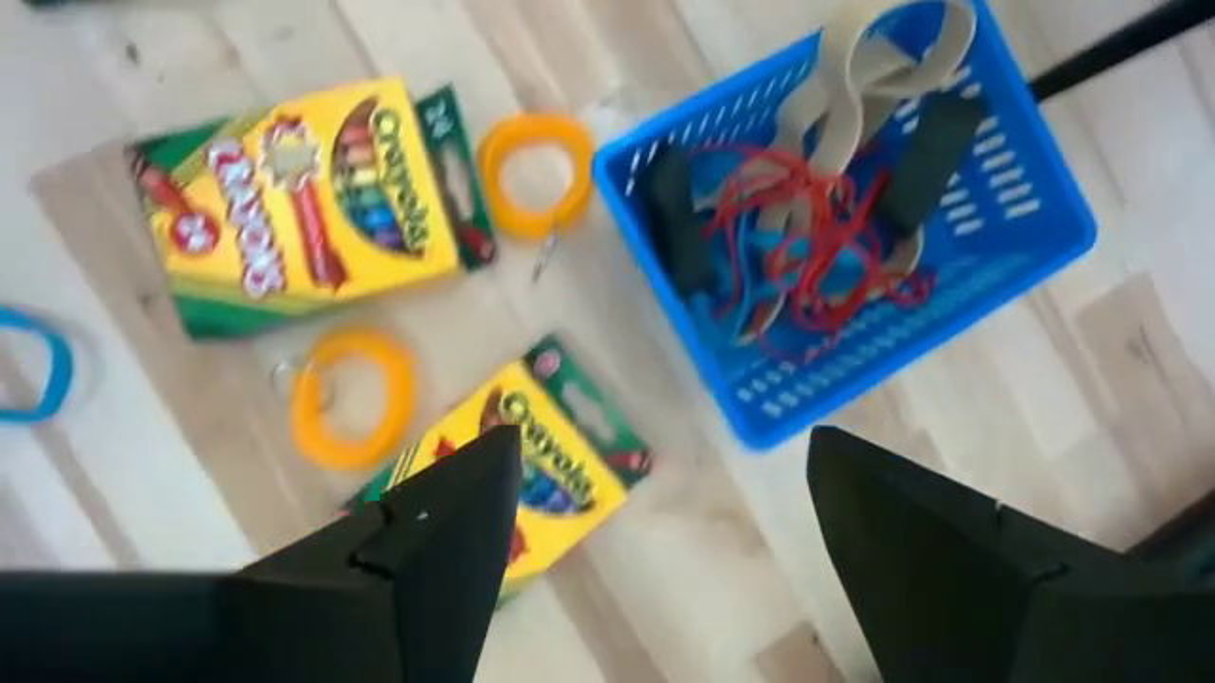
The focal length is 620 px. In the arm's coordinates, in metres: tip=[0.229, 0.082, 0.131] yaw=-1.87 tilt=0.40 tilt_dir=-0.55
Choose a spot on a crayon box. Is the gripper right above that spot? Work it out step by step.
Crayon box: at (583, 448)
Spot straight below the gripper: (595, 398)
Error right in the image: about -0.005 m
Error up in the image: about -0.019 m
Image right, in the arm's axes = (cos(yaw), sin(yaw)) = (cos(-1.87), sin(-1.87)) = (-0.295, -0.956)
Image up, in the arm's axes = (-sin(yaw), cos(yaw)) = (0.956, -0.295)
Move = error right * image right + error up * image up = -0.005 * (-0.295, -0.956) + (-0.019) * (0.956, -0.295) = (-0.017, 0.010) m
Goal = tip + move = (0.229, 0.082) + (-0.017, 0.010) = (0.212, 0.092) m
Length of the move = sqrt((-0.017)^2 + 0.010^2) = 0.01972 m
Lined up (within 0.02 m)? 0.01972 < 0.02, so yes
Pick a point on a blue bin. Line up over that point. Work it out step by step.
Blue bin: at (1010, 226)
Spot straight below the gripper: (595, 398)
Error right in the image: about 0.162 m
Error up in the image: about 0.070 m
Image right, in the arm's axes = (cos(yaw), sin(yaw)) = (cos(-1.87), sin(-1.87)) = (-0.295, -0.956)
Image up, in the arm's axes = (-sin(yaw), cos(yaw)) = (0.956, -0.295)
Move = error right * image right + error up * image up = 0.162 * (-0.295, -0.956) + 0.070 * (0.956, -0.295) = (0.019, -0.176) m
Goal = tip + move = (0.229, 0.082) + (0.019, -0.176) = (0.248, -0.094) m
Length of the move = sqrt(0.019^2 + (-0.176)^2) = 0.177 m
Lined up to begin with (within 0.02 m)? 0.177 >= 0.02, so no
